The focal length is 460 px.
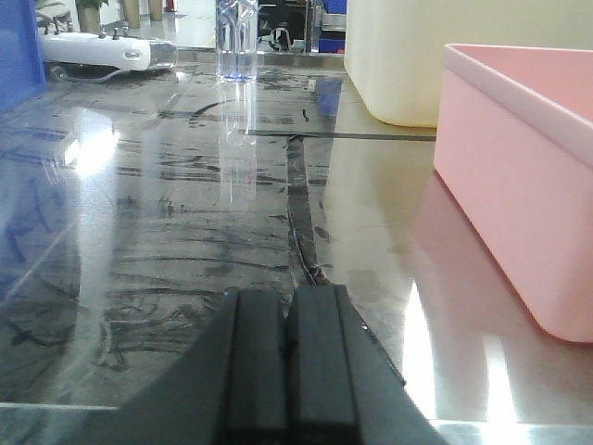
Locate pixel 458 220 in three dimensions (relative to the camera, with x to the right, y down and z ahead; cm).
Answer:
(11.9, 1.2, 32.2)

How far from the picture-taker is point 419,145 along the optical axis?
0.457 m

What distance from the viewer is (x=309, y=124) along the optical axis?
0.509m

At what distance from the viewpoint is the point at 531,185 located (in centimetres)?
23.3

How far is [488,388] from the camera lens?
192 millimetres

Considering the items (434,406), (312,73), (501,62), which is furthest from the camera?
(312,73)

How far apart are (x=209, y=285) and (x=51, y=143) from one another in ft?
0.868

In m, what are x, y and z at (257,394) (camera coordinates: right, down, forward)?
(-0.005, 0.032, 0.076)

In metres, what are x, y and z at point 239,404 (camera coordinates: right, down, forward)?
(-0.008, 0.032, 0.074)

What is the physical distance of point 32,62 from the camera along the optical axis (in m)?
0.536

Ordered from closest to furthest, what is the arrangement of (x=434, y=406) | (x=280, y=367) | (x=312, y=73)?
(x=280, y=367)
(x=434, y=406)
(x=312, y=73)

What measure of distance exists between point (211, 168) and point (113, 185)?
0.080 meters

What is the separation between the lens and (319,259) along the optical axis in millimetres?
272

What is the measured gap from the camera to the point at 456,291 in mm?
250

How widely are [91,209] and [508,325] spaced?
0.866 ft

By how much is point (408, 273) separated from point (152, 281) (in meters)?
0.142

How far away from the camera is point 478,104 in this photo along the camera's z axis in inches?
11.76

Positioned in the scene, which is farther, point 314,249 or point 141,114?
point 141,114

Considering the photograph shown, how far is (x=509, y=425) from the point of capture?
0.177 meters

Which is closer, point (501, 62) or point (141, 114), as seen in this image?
point (501, 62)

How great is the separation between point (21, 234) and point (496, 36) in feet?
1.469

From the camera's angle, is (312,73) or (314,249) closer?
(314,249)

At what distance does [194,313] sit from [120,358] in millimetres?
39
